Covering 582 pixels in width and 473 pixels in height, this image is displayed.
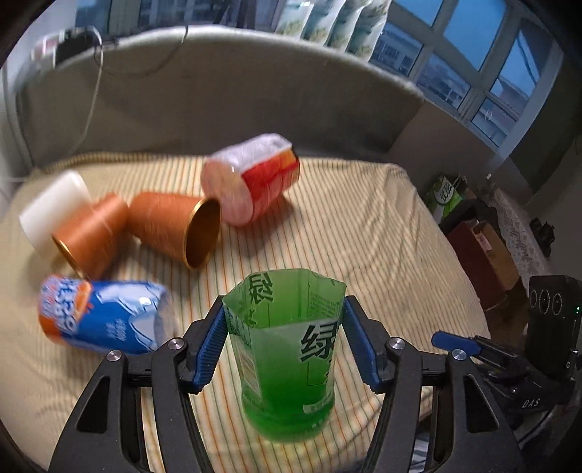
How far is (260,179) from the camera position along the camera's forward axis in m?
0.21

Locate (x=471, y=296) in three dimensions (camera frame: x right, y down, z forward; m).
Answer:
(0.321, 0.095, 0.282)

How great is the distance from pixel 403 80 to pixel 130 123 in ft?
1.74

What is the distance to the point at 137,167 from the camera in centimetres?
26.9

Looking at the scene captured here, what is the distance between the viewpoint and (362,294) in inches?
9.60

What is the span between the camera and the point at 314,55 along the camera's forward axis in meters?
0.26

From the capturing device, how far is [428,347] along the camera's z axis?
0.22m

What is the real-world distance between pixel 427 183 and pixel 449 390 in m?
0.75

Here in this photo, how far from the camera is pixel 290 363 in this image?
88 mm

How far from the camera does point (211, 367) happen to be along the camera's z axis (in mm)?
78

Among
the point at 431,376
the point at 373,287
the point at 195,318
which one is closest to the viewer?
the point at 431,376

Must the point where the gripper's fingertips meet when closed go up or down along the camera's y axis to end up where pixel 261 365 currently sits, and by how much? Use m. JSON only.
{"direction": "down", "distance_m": 0.020}

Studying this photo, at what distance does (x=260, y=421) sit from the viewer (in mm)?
105

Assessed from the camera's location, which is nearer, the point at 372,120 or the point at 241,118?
the point at 241,118

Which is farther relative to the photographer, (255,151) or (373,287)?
(373,287)

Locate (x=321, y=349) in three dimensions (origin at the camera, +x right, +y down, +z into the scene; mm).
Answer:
(15, 47, 89)

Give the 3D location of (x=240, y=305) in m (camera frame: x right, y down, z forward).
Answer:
(-0.026, 0.035, 0.118)

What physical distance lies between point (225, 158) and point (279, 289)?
0.14 m

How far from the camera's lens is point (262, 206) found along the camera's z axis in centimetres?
22.4

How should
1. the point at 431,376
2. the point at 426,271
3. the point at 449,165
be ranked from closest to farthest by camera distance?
the point at 431,376 < the point at 426,271 < the point at 449,165

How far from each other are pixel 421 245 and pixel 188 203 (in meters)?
0.34

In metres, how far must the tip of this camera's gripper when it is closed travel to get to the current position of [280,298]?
0.006

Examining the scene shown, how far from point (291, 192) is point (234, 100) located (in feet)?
0.59

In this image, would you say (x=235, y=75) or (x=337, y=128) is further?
(x=337, y=128)

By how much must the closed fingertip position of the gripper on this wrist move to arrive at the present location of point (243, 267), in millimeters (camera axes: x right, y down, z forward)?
(-46, -8, 100)

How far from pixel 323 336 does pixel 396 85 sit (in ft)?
1.53

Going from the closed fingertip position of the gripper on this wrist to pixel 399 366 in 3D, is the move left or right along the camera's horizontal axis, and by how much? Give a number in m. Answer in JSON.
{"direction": "right", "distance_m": 0.039}
